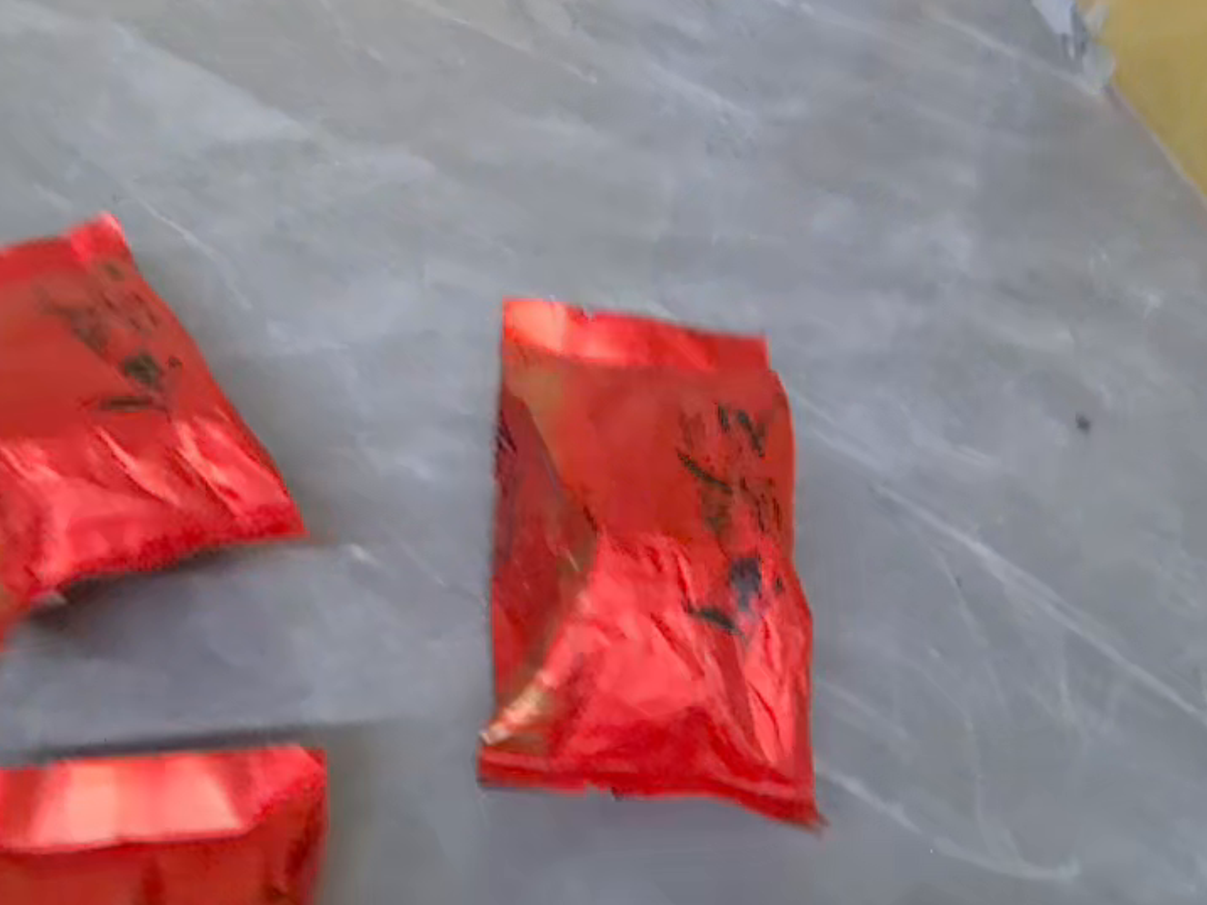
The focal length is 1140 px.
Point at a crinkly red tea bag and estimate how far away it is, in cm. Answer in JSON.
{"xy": [649, 621], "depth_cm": 17.9}
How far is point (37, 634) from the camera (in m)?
0.189
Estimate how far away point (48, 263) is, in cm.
21.2
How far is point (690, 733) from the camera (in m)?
0.177
